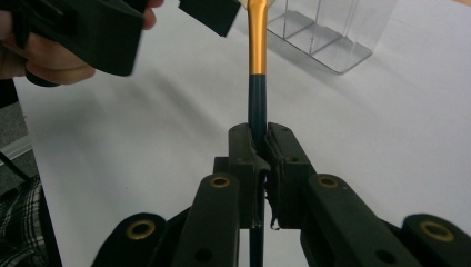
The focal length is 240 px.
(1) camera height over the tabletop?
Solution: 180mm
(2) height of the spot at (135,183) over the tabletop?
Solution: 0mm
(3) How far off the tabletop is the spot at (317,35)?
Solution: 30mm
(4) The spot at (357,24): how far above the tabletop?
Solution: 55mm
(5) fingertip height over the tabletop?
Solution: 84mm
